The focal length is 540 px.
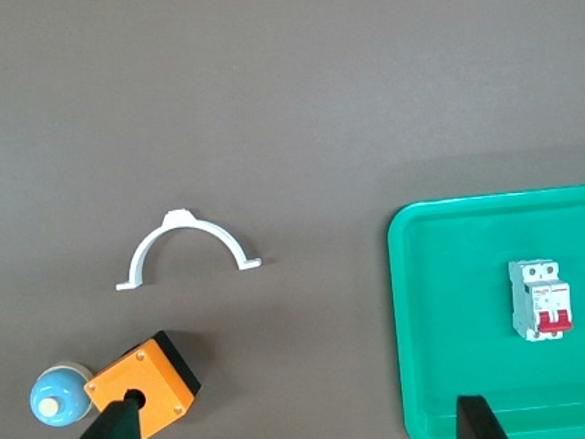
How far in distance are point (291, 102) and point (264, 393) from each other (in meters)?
0.314

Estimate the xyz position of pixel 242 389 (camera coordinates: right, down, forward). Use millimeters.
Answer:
(-53, 185, 591)

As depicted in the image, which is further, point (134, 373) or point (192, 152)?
point (192, 152)

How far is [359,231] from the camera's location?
564 mm

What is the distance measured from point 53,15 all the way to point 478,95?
44.8 cm

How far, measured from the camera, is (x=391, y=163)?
0.555 metres

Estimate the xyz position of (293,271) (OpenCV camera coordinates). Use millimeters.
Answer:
(2, 55, 574)

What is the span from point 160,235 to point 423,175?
28.4 centimetres

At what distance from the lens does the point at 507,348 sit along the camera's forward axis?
561 millimetres

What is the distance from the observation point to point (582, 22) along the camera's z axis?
52.4 centimetres

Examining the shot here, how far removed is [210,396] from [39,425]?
194mm

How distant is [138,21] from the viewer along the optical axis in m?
0.564

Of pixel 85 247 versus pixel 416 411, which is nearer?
pixel 416 411

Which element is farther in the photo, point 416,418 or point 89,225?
point 89,225

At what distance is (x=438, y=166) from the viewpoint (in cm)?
55.1

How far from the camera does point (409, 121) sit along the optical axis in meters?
0.549

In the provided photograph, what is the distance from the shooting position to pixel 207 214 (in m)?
0.577

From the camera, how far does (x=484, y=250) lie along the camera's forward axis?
55.4 centimetres

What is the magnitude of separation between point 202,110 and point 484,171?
11.84 inches

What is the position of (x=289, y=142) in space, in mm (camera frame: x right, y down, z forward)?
(-2, -80, 562)

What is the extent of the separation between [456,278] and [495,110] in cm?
18.0
